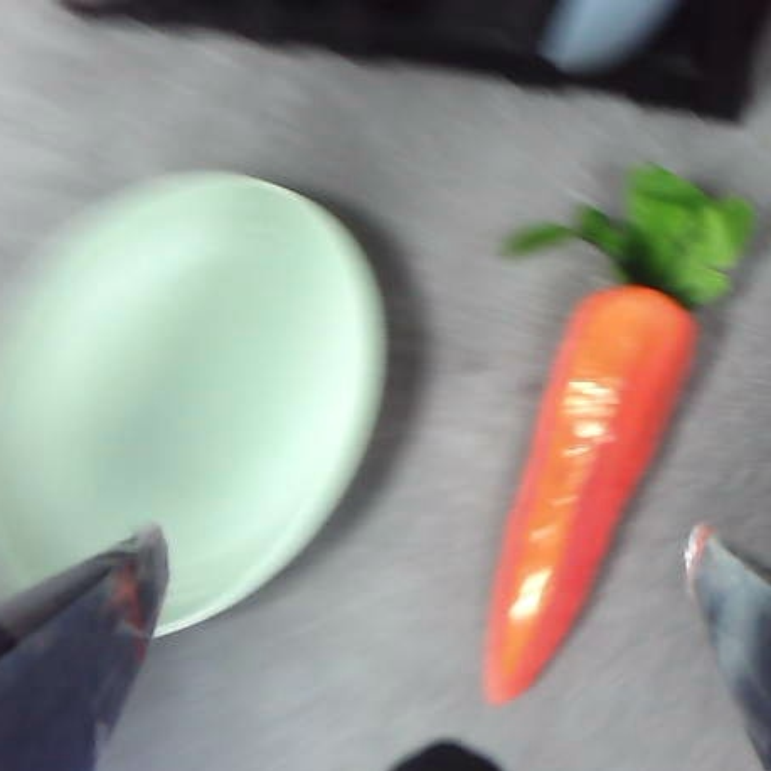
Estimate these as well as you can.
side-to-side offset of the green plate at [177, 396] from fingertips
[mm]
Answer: It comes to 113 millimetres to the left.
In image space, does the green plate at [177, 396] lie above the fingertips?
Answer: Yes.
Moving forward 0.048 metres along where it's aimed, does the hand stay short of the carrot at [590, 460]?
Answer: yes
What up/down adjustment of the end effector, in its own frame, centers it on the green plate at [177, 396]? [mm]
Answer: Shift 48 millimetres down.
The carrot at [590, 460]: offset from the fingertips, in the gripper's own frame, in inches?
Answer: Shift 1.9 inches to the right, 1.2 inches down and 3.8 inches forward.
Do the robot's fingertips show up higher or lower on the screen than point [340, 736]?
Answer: In the image, the robot's fingertips appear higher than point [340, 736].
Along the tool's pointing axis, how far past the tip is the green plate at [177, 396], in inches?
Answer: The green plate at [177, 396] is 7.9 inches ahead.
